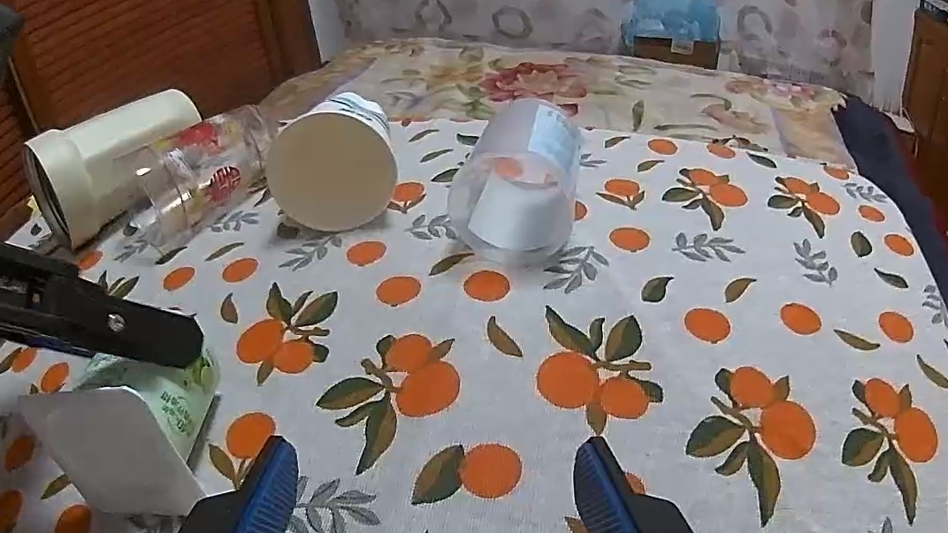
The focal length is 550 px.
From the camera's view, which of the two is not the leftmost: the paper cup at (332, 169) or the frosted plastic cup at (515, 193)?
the frosted plastic cup
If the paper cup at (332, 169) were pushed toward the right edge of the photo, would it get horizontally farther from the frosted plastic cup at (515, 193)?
no
